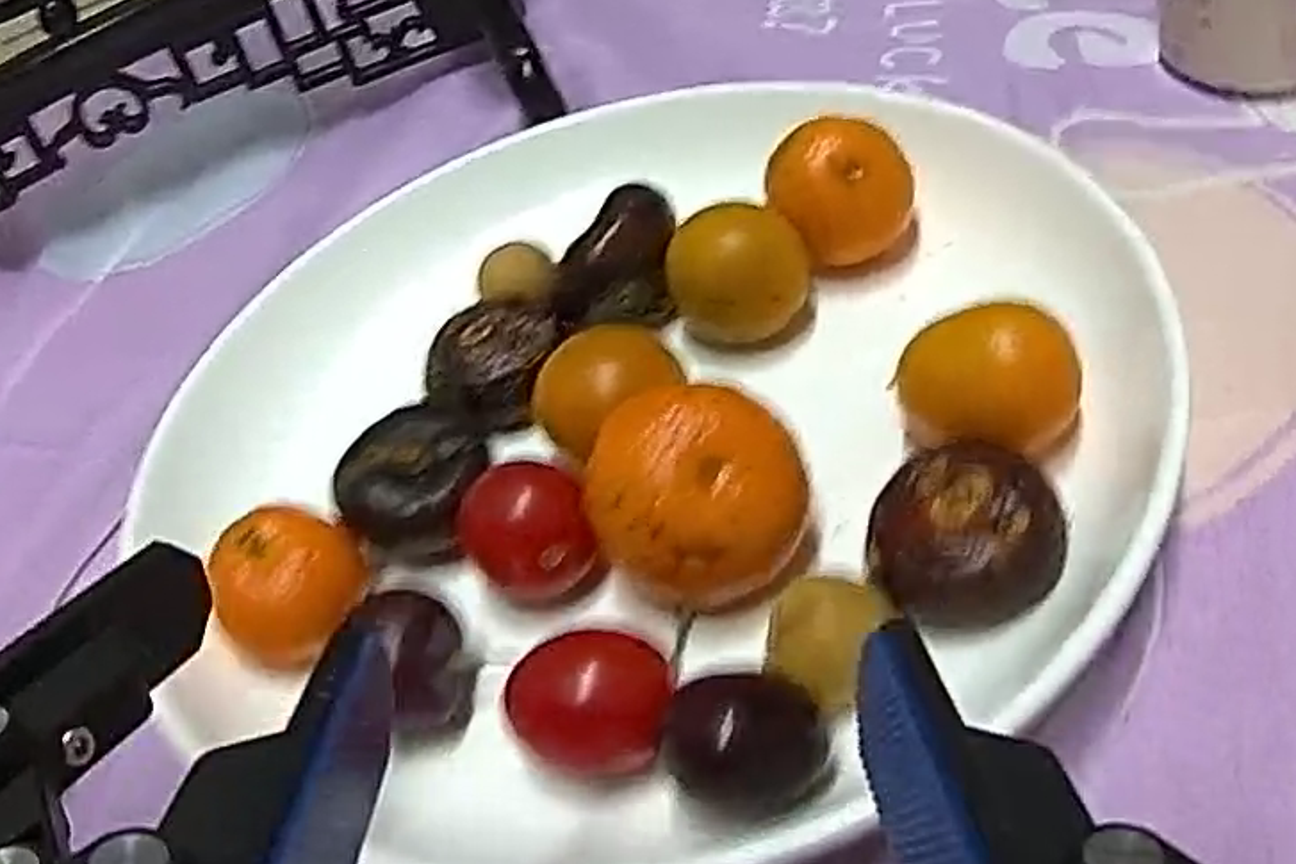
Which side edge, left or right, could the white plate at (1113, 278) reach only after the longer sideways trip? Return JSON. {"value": "left"}
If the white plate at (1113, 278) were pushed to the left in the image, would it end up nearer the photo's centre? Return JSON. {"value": "yes"}
